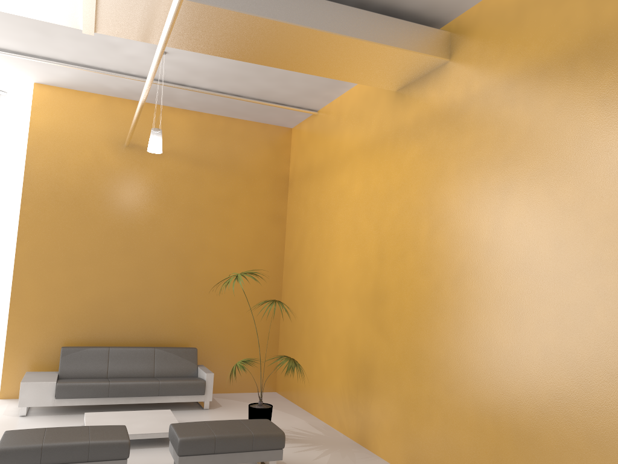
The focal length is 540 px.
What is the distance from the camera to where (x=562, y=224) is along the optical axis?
386cm

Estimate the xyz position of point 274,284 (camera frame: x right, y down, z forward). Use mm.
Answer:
(-575, 881, 9033)

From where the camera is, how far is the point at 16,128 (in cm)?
796

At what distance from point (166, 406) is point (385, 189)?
4.31 m

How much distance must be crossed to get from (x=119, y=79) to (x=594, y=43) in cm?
600

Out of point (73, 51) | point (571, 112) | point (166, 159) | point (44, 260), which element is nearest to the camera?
point (571, 112)

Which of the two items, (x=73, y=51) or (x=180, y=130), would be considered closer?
(x=73, y=51)

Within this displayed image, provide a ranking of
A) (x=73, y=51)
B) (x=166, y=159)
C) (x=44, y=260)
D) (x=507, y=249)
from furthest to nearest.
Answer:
(x=166, y=159)
(x=44, y=260)
(x=73, y=51)
(x=507, y=249)

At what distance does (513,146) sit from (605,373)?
6.13 ft

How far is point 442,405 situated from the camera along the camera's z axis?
16.1 ft

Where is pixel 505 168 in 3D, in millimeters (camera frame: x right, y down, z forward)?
(1631, -529, 4443)

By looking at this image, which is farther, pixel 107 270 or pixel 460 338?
pixel 107 270

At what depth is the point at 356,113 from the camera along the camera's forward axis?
7069 mm

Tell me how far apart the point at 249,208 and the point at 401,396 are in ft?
14.6

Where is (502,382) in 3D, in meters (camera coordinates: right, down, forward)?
(1.54, 1.20, 4.26)

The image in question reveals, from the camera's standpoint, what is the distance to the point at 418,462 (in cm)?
517

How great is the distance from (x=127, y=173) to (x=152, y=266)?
1469mm

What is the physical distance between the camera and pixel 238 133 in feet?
29.4

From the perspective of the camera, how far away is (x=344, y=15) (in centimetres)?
485

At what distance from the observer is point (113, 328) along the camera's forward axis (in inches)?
315

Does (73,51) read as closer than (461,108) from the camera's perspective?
No

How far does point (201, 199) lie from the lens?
8.63 metres

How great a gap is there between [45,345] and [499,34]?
7011 millimetres
